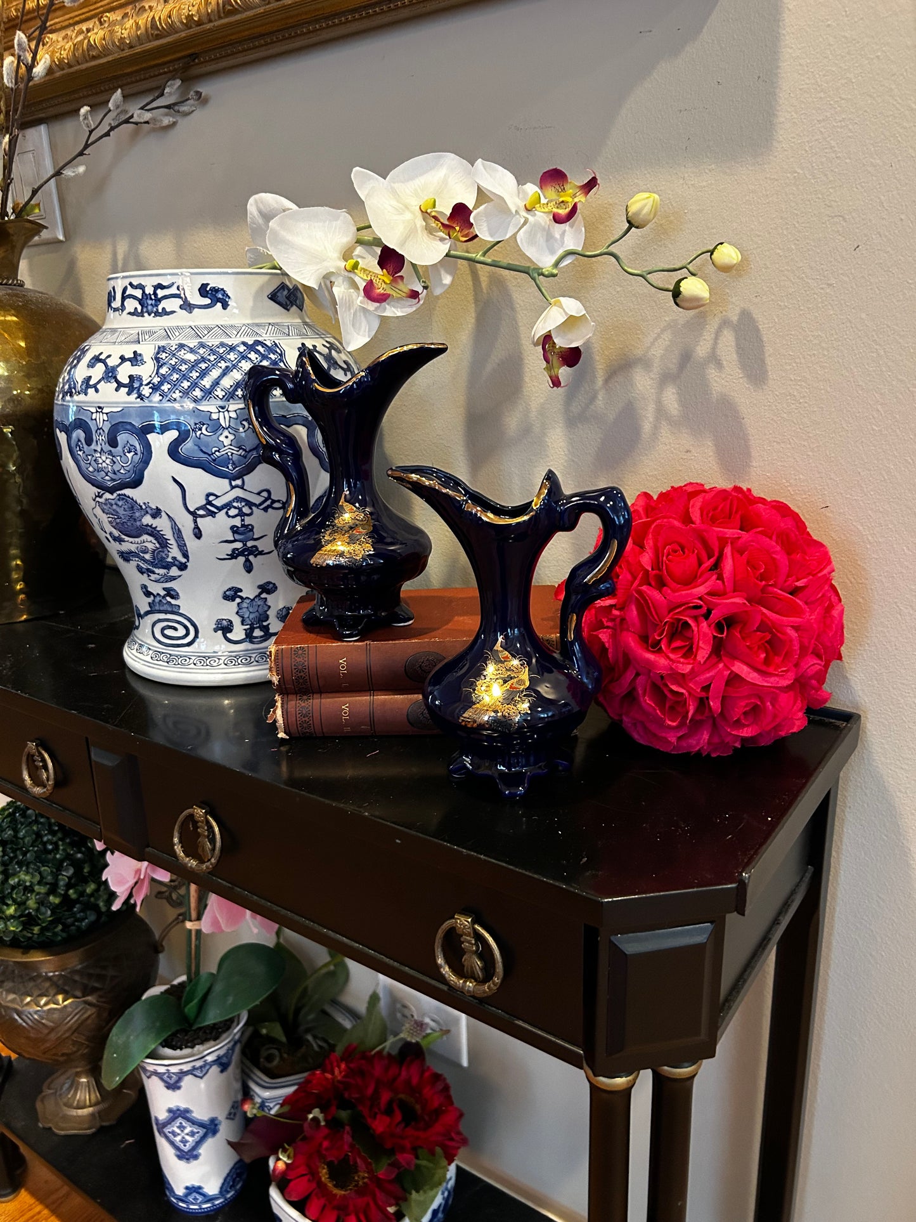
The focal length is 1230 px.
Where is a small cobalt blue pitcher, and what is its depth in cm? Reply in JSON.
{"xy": [506, 648], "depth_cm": 74.0}
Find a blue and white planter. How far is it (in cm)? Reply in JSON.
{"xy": [191, 463], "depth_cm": 84.4}
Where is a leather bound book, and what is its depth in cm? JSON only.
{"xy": [390, 644], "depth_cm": 80.5}
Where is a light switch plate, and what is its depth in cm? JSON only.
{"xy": [33, 175], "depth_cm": 126.6}
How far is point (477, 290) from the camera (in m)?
0.95
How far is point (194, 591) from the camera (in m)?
0.90
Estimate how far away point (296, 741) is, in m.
0.83
